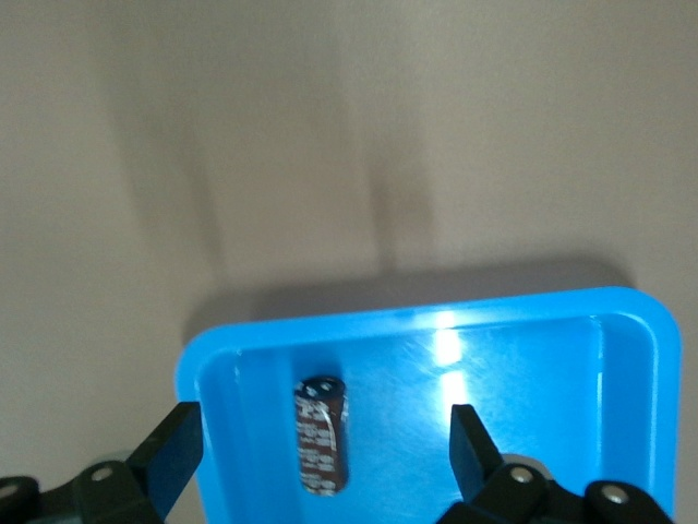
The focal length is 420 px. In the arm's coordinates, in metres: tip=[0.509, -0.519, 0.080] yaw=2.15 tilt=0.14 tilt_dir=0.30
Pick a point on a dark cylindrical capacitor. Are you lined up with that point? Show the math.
Dark cylindrical capacitor: at (321, 399)
Where the gripper would land: (340, 340)
Gap right in the image: about -0.009 m
Gap up in the image: about -0.023 m
Image right, in the arm's axes = (cos(yaw), sin(yaw)) = (cos(2.15), sin(2.15)) = (-0.547, 0.837)
Image up, in the arm's axes = (-sin(yaw), cos(yaw)) = (-0.837, -0.547)
Move = gap right * image right + gap up * image up = -0.009 * (-0.547, 0.837) + (-0.023) * (-0.837, -0.547) = (0.024, 0.005) m
Target = tip + move = (0.509, -0.519) + (0.024, 0.005) = (0.533, -0.514) m
Length of the move = sqrt(0.024^2 + 0.005^2) = 0.025 m
Lined up (within 0.02 m)? 0.025 >= 0.02, so no
